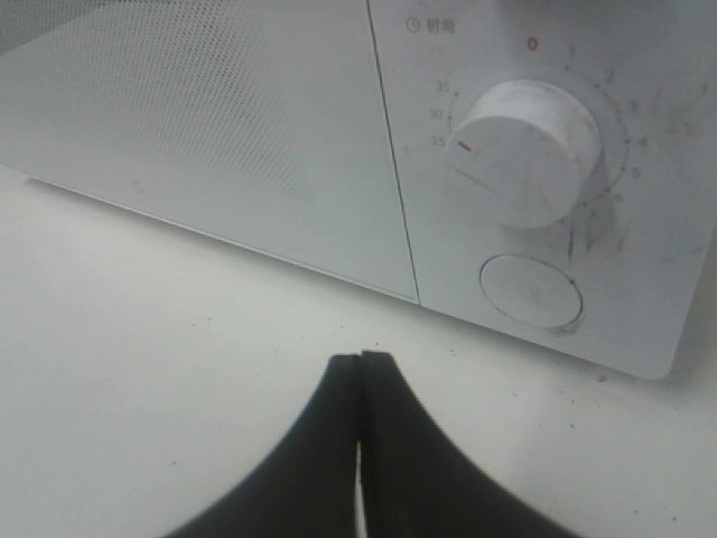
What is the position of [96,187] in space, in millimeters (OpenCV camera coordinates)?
(-156, -36, 336)

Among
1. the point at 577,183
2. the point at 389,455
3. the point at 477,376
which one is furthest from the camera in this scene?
the point at 477,376

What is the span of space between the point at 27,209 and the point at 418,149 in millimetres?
323

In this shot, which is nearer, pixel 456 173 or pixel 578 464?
pixel 456 173

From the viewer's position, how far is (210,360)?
0.860 ft

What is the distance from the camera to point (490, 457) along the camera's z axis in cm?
20.5

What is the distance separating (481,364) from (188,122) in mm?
160

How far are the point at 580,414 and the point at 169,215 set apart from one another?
225 mm

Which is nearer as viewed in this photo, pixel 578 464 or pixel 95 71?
pixel 578 464

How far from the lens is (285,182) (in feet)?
0.75

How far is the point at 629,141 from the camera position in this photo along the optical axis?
141mm

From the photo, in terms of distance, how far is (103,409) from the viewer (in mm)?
253

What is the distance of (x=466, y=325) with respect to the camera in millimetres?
248

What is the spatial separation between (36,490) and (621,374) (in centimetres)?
23.9

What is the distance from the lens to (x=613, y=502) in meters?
0.19

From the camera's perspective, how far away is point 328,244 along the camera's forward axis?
0.24 metres

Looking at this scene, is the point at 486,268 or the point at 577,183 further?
the point at 486,268

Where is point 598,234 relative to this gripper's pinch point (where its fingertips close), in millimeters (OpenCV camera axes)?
(69, -35, 42)

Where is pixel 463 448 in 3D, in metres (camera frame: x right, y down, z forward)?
(0.039, 0.075, 0.209)

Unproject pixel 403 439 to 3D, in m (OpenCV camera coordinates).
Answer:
(0.007, 0.028, 0.082)

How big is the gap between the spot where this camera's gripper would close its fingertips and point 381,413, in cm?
3.1

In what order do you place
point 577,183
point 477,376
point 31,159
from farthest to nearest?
point 31,159 → point 477,376 → point 577,183

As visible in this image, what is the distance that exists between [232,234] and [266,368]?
0.07 metres

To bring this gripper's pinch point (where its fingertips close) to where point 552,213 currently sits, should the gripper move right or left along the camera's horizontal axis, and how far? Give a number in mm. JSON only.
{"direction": "right", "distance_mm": 51}

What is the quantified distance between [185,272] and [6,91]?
0.15 metres

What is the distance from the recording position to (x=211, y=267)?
0.31 metres

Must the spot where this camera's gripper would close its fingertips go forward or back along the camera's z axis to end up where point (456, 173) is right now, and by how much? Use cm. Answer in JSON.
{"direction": "forward", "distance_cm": 3.6}
